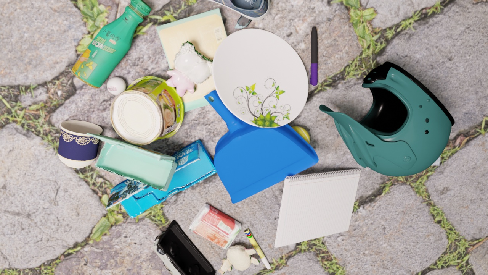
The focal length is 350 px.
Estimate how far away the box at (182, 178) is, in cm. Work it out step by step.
Edges: (106, 208), (208, 152)
Actual size ≈ 26.8 cm
Size in pixels = √((208 - 106)² + (208 - 152)²) = 116 px
Distance = focal length × actual size / size in pixels = 350 × 26.8 / 116 = 80.9 cm
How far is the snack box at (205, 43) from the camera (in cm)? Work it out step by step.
Edges: (183, 18), (209, 104)
Actual size ≈ 20.0 cm
Size in pixels = √((209 - 183)² + (104 - 18)²) = 90 px
Distance = focal length × actual size / size in pixels = 350 × 20.0 / 90 = 77.8 cm
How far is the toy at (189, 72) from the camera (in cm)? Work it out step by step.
Edges: (210, 59), (179, 95)
Actual size ≈ 10.1 cm
Size in pixels = √((210 - 179)² + (95 - 59)²) = 48 px
Distance = focal length × actual size / size in pixels = 350 × 10.1 / 48 = 73.6 cm
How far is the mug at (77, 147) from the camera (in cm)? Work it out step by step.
Edges: (79, 120), (79, 168)
Actual size ≈ 10.9 cm
Size in pixels = 168 - 120 = 48 px
Distance = focal length × actual size / size in pixels = 350 × 10.9 / 48 = 79.5 cm
